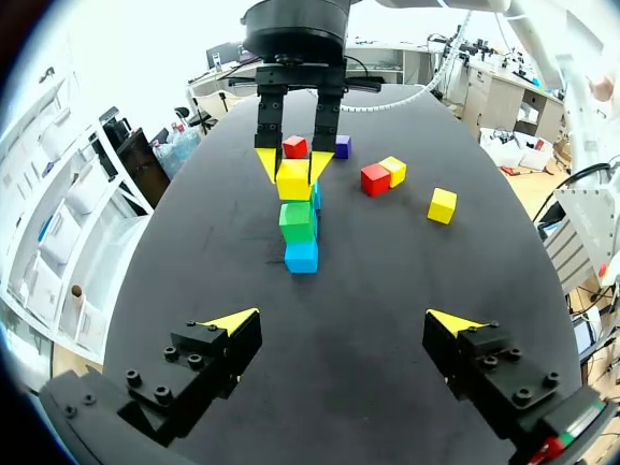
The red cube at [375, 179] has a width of 3.9 centimeters.
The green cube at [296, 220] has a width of 3.4 centimeters.
